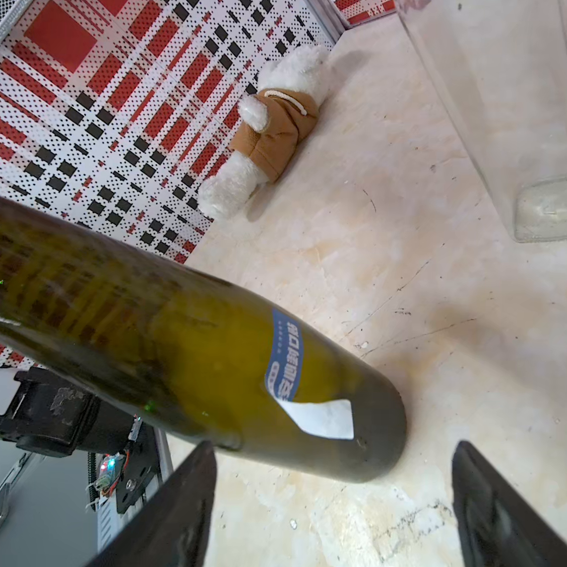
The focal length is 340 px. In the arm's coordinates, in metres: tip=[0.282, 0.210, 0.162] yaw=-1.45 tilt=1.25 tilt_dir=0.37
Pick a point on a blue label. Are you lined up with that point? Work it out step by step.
Blue label: at (282, 378)
Spot straight below the gripper: (493, 524)
Gap right in the image ≈ -0.046 m
Gap up in the image ≈ 0.044 m
Image right, in the arm's axes = (cos(yaw), sin(yaw)) = (cos(-1.45), sin(-1.45)) = (0.121, -0.993)
Image up, in the arm's axes = (-sin(yaw), cos(yaw)) = (0.993, 0.121)
Move = gap right × image right + gap up × image up = -0.046 × (0.121, -0.993) + 0.044 × (0.993, 0.121) = (0.038, 0.051) m
Target = tip + move = (0.282, 0.210) + (0.038, 0.051) = (0.320, 0.261) m
Distance to move = √(0.038² + 0.051²) = 0.064 m
Lined up (within 0.02 m)? 0.064 ≥ 0.02, so no
